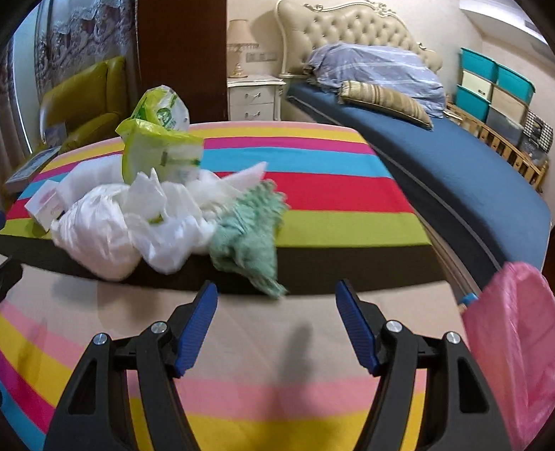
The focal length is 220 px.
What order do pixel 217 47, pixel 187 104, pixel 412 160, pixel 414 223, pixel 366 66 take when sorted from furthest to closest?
pixel 366 66, pixel 412 160, pixel 187 104, pixel 217 47, pixel 414 223

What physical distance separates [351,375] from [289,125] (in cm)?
37.9

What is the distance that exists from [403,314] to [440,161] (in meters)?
0.791

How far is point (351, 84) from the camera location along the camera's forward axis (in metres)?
1.021

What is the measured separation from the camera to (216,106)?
0.613 meters

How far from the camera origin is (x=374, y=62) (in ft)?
3.753

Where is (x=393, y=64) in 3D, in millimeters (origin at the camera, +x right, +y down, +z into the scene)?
(866, -1214, 1142)

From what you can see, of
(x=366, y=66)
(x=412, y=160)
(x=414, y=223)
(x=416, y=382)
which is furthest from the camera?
(x=366, y=66)

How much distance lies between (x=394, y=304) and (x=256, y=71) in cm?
195.2

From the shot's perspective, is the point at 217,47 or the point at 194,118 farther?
the point at 194,118

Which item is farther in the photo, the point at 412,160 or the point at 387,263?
the point at 412,160

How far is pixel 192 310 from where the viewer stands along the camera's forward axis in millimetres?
87

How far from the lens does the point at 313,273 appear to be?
0.159 meters

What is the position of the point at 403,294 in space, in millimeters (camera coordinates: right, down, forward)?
(100, 54, 146)

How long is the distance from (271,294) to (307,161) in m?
0.190

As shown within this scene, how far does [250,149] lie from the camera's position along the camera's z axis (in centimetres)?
29.5

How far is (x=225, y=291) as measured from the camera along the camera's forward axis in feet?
0.479

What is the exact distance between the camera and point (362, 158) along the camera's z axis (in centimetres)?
29.4

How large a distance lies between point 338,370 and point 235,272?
3.92 inches

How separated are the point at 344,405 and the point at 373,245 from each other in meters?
0.133

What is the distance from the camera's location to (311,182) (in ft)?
0.792

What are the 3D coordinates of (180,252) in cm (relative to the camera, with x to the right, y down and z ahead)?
(-5.4, 1.5, 11.4)

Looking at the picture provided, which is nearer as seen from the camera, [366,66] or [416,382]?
[416,382]
